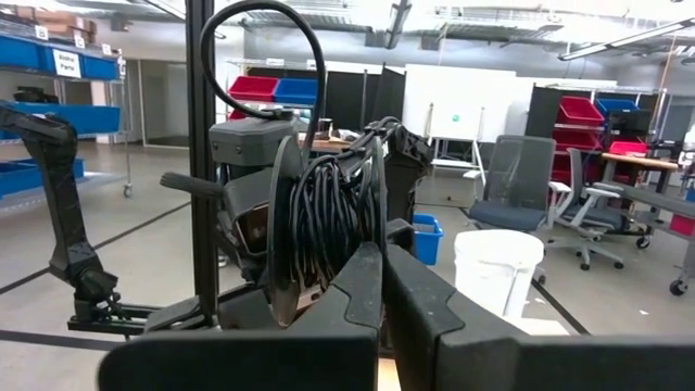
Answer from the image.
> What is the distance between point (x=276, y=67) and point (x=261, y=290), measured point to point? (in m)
5.085 metres
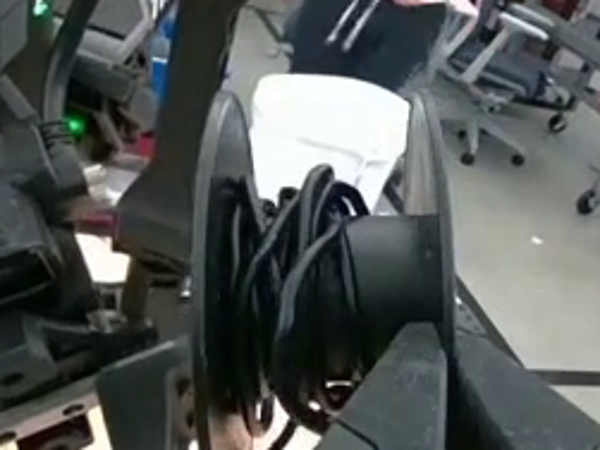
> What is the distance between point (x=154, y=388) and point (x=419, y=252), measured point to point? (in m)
0.123 metres
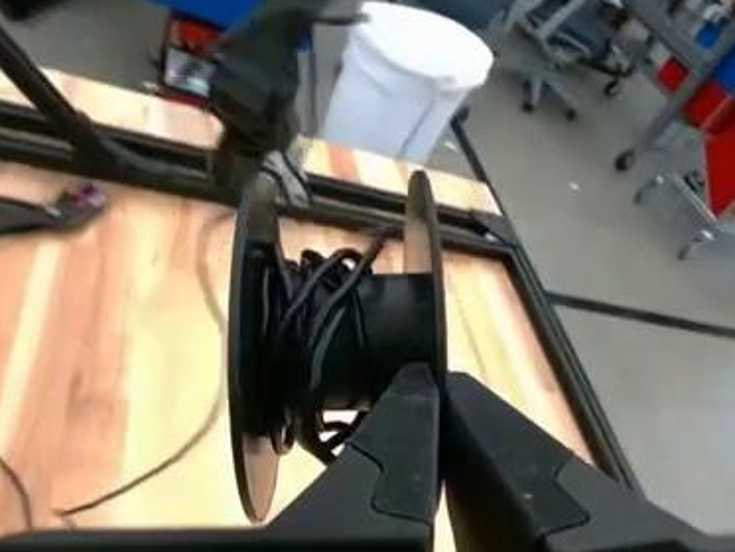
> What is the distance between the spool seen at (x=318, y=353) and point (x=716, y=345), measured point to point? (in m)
2.821 metres
